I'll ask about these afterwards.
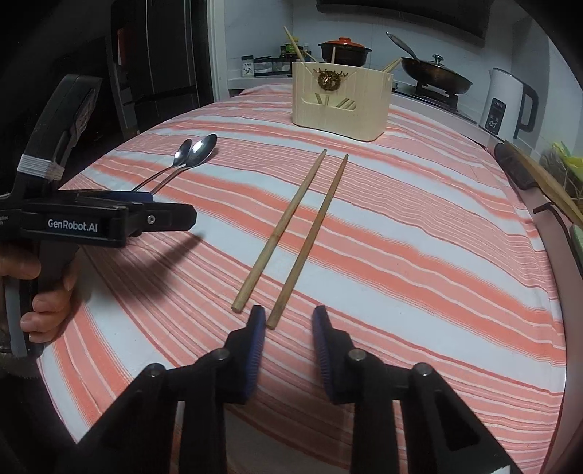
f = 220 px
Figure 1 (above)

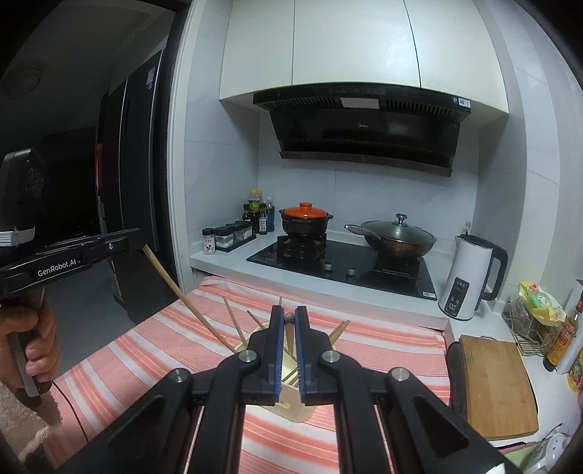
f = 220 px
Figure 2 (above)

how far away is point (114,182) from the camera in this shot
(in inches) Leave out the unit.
41.1
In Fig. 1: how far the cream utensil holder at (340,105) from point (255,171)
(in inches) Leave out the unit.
7.6
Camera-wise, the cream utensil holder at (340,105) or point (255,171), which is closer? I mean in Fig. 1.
point (255,171)
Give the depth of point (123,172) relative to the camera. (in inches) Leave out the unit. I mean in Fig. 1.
10.8
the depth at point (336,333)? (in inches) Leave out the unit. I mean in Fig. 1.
3.7
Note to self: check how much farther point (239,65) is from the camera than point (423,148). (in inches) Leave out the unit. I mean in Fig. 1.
16.3
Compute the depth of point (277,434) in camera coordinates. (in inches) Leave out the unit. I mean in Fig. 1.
3.2
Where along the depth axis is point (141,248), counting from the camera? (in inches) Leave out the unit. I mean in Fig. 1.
6.4
